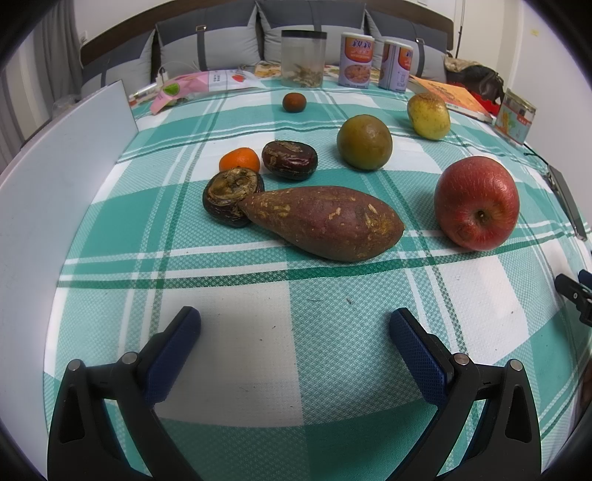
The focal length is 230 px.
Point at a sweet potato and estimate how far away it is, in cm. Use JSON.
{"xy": [332, 222], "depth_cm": 10.7}
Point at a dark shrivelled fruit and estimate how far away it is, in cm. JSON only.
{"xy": [231, 186], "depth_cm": 13.5}
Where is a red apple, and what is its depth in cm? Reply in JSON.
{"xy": [476, 196], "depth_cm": 10.3}
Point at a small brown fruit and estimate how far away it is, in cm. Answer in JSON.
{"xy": [295, 102], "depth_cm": 25.1}
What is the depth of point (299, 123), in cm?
24.2
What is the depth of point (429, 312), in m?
0.109
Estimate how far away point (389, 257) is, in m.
0.132
